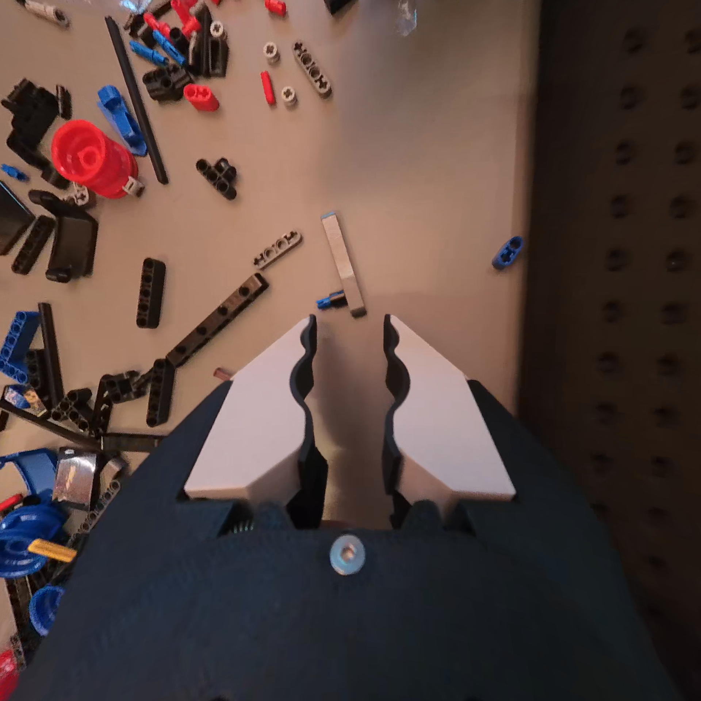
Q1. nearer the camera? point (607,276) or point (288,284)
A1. Point (607,276).

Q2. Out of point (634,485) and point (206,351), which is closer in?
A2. Point (634,485).

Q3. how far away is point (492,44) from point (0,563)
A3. 37.5 cm.

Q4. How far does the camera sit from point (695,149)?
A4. 11.9 cm.

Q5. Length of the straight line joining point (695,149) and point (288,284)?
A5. 18.4 cm.

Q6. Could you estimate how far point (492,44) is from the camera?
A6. 14.5 cm.

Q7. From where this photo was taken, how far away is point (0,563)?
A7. 16.1 cm.

